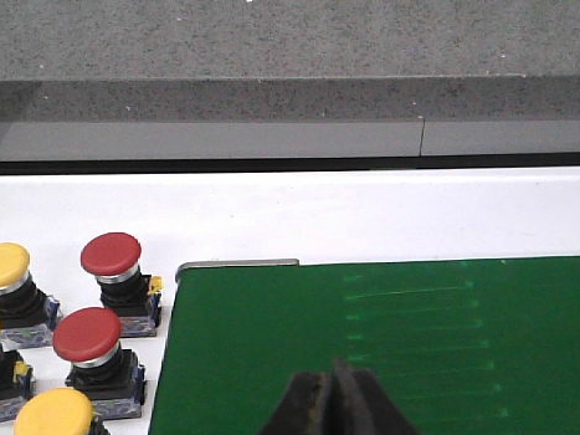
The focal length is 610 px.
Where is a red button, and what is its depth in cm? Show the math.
Location: (109, 254)
Edges: (81, 254), (139, 254)
Apparent span = 139 - 81 = 58 px
True span ~ 3.7 cm
Depth = focal length * true span / apparent span = 610 * 3.7 / 58 = 38.9 cm
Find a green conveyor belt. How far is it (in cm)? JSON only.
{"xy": [548, 367], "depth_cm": 33.5}
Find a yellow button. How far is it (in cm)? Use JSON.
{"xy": [51, 423], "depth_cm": 31.1}
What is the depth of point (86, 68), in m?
0.511
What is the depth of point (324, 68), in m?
0.508
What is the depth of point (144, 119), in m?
0.534
